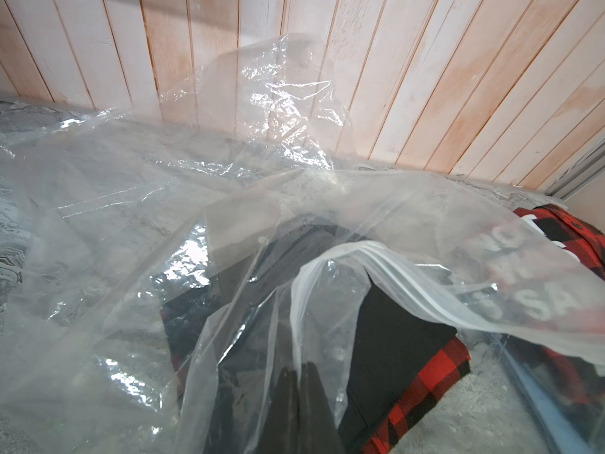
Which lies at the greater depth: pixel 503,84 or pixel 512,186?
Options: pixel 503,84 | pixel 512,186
pixel 512,186
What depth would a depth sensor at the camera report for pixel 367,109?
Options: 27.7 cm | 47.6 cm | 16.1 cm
47.6 cm
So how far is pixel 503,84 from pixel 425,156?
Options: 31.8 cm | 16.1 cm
16.1 cm
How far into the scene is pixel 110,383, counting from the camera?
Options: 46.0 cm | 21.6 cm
21.6 cm
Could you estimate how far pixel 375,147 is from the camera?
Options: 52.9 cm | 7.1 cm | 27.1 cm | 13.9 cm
52.9 cm
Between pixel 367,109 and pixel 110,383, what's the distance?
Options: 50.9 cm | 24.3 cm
50.9 cm
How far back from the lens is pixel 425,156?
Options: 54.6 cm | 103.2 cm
54.6 cm
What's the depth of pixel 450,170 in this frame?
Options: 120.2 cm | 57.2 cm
57.2 cm
